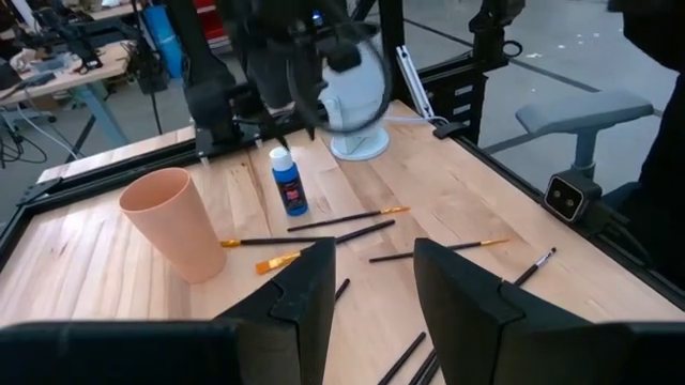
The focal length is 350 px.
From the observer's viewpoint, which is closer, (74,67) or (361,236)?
(361,236)

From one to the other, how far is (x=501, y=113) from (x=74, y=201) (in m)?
2.260

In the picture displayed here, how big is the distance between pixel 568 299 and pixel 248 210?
1.386ft

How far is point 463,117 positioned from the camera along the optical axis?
0.815 metres

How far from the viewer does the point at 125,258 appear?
0.489 m

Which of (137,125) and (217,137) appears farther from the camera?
(137,125)

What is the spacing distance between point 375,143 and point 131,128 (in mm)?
3063

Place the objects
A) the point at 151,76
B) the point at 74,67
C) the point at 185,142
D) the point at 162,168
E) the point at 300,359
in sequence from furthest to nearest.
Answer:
the point at 151,76 → the point at 74,67 → the point at 185,142 → the point at 162,168 → the point at 300,359

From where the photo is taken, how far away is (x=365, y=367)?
0.320 meters

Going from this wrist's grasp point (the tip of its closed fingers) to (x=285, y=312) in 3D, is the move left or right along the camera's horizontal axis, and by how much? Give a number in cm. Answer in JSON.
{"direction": "left", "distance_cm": 2.1}

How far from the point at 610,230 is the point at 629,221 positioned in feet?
0.069

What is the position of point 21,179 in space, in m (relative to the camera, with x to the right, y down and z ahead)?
(-2.467, -0.126, 2.616)

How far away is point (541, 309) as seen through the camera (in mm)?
61

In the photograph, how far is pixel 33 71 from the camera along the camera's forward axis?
5.661ft

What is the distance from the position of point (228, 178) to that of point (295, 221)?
0.193 meters

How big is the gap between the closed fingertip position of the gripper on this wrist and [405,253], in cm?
31.4

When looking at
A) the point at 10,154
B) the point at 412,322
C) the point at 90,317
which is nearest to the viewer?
the point at 412,322

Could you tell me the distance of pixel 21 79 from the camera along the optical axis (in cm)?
166.3

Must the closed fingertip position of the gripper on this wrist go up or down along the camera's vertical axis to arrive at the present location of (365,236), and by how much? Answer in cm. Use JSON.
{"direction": "down", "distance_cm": 3.4}

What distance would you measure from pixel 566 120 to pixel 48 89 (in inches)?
80.24

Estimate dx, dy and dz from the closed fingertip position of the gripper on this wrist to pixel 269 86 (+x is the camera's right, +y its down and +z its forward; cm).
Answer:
(-8.1, -12.1, 21.1)

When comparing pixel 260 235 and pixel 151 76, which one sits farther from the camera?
pixel 151 76

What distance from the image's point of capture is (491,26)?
71.5cm

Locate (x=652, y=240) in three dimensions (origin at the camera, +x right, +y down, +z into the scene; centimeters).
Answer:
(32.1, 4.7, 35.8)

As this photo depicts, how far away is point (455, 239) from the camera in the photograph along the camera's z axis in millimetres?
423

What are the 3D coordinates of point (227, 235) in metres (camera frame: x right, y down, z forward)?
(-0.167, 0.057, 0.491)

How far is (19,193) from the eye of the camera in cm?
246.3
